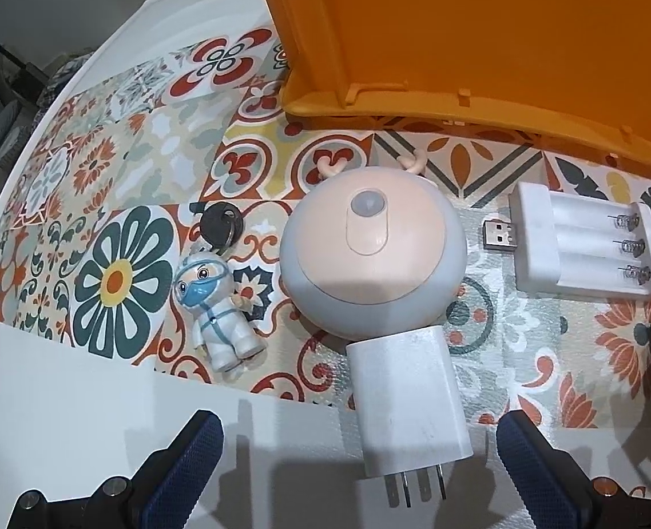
**Question:** i need the depth for the black-headed key near (217, 225)
**Answer:** about 16.8 cm

**Question:** Say which is more distant from the camera: pixel (461, 124) or the large orange plastic bin near (505, 31).
**Answer:** pixel (461, 124)

**Question:** Given 11 cm, is pixel (235, 349) nearer the camera than that?
**Answer:** no

**Question:** Can you estimate how far pixel (511, 218) is from the black-headed key near (217, 225)?
**Answer:** about 13.9 cm

**Question:** Tell me how far into the scene the white round bench near (76, 442) sits, measured from the camera.
**Answer:** about 15.1 cm

**Question:** Compute the depth of the short USB plug near (498, 234) in camera coordinates.
**Answer:** about 13.9 cm

